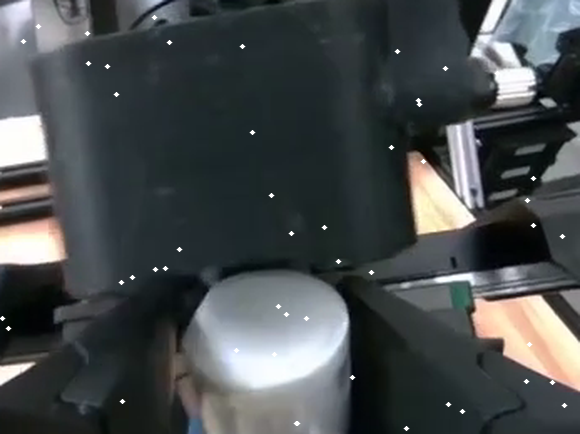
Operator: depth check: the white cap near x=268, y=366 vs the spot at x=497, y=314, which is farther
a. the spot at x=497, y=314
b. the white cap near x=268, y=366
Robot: a
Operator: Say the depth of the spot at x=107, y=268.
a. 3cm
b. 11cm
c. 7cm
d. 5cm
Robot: c
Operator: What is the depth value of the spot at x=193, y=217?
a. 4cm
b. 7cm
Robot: b
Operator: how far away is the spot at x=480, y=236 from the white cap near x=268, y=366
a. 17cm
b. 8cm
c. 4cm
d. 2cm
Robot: b
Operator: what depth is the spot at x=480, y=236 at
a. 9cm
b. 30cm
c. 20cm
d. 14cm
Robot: d
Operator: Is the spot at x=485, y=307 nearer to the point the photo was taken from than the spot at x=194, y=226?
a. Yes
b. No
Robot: b
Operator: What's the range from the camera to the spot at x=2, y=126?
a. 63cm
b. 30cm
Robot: a
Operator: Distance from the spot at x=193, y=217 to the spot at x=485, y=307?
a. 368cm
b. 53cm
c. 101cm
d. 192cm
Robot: b
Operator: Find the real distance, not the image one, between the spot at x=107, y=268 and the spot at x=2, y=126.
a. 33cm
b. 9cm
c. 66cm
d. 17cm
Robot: c
